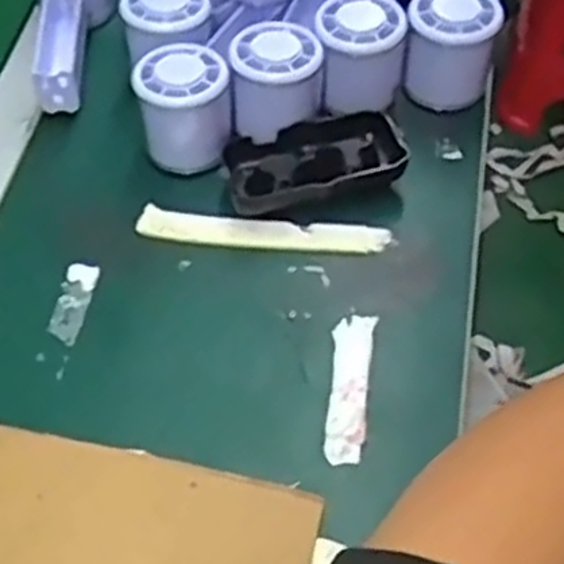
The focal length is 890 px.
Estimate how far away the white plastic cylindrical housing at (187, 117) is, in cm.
55.5
